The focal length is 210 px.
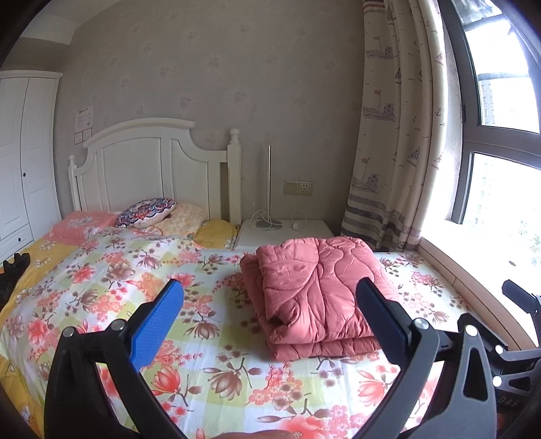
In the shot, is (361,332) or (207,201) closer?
(361,332)

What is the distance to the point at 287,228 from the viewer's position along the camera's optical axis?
114.0 cm

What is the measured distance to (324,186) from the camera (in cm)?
119.9

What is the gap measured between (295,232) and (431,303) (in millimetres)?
789

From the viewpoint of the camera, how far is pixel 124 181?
1.167 meters

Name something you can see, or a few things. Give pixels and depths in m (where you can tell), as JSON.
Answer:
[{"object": "white wardrobe", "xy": [20, 162]}, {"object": "white headboard", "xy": [152, 169], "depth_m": 1.143}, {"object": "curtain", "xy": [389, 152], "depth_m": 0.773}, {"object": "white nightstand", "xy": [287, 231], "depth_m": 1.097}, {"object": "pink quilted comforter", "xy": [318, 294], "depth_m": 0.243}, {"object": "floral bed sheet", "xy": [216, 365], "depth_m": 0.249}]

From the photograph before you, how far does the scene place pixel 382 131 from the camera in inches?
31.03

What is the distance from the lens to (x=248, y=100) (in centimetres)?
104.4

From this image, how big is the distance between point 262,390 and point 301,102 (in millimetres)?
1248

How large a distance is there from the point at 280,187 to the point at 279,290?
3.290 ft

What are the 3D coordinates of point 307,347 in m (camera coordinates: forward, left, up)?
(0.249, -0.053, -0.175)

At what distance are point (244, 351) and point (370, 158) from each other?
0.918m

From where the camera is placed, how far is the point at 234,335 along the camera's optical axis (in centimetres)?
31.1

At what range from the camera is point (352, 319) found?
223 mm

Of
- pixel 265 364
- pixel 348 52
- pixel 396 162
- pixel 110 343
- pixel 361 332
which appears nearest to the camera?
pixel 110 343

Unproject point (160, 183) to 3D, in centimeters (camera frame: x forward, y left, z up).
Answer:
(117.2, 69.0, 24.9)

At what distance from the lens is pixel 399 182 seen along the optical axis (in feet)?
2.238

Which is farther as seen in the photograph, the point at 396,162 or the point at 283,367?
the point at 396,162
